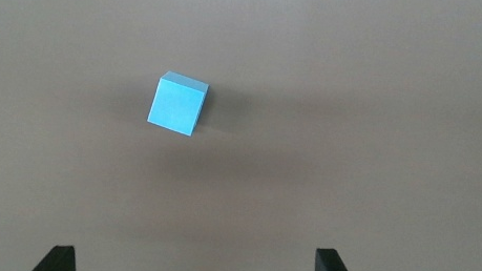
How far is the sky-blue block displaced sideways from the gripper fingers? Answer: My estimate is 1.7 inches left.
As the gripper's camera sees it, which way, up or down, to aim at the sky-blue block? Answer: It has to go up to point at the sky-blue block.
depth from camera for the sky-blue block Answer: Around 20.1 inches.
